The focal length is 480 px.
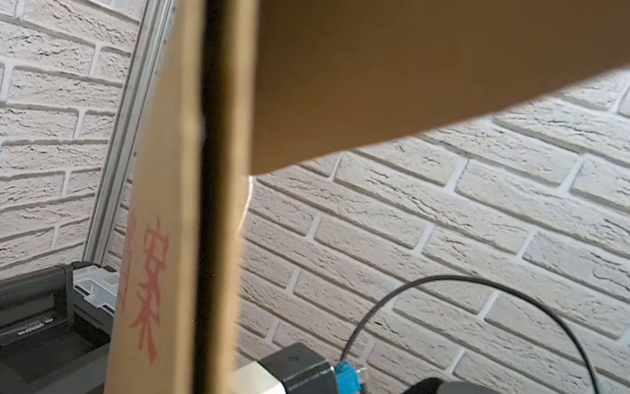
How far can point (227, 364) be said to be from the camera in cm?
7.3

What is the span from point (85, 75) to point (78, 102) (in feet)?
0.126

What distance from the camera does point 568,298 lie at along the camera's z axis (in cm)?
74.9

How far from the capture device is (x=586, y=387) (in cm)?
75.5

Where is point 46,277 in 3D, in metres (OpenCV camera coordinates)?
(-0.273, 0.075, 0.438)

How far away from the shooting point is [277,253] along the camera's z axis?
80.4 cm

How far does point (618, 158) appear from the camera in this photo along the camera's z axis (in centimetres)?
72.2

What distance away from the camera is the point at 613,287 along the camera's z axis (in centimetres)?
74.1

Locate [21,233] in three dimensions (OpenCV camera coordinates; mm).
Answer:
(-433, 46, 631)

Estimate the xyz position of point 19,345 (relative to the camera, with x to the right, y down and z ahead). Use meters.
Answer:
(-0.287, 0.134, 0.406)

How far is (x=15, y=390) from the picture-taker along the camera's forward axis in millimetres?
341

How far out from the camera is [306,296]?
803 millimetres

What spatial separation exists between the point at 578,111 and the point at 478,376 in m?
0.351

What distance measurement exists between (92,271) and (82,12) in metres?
0.330

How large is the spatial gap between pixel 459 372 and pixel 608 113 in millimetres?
362

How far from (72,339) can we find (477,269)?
1.842 ft

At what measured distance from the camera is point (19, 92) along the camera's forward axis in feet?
1.810

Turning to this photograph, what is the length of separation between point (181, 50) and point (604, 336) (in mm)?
799
